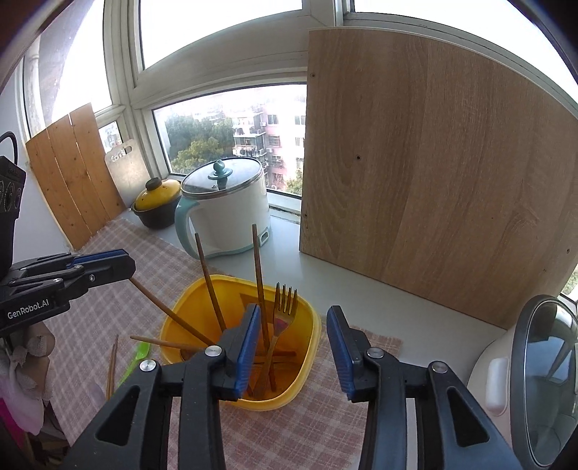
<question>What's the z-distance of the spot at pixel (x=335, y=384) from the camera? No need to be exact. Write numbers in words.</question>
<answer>twenty-six centimetres</answer>
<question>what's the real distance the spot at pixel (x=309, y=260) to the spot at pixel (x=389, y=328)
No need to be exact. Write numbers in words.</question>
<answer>twenty centimetres</answer>
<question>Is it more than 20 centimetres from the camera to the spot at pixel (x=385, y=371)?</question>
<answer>no</answer>
